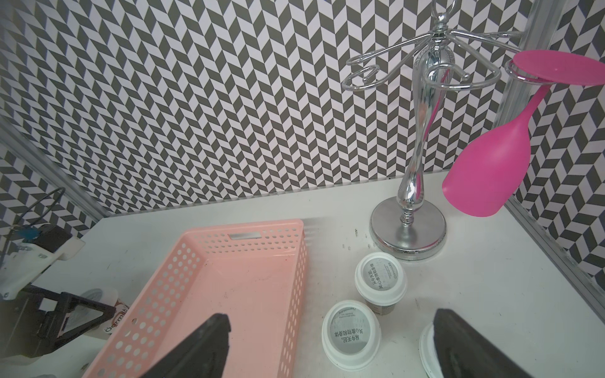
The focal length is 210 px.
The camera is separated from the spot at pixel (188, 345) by 6.9 cm.
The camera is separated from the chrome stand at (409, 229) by 41.1 cm.
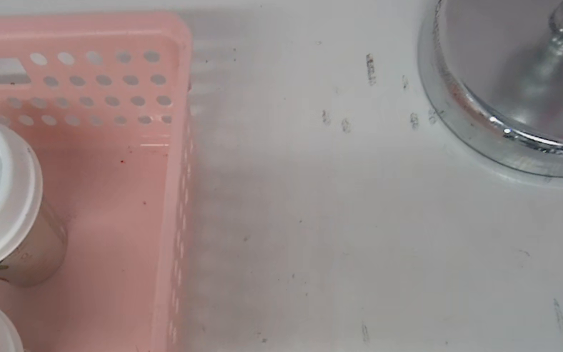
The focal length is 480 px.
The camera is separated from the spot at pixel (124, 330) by 24.8 cm.
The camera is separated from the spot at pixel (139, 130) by 28.6 cm.
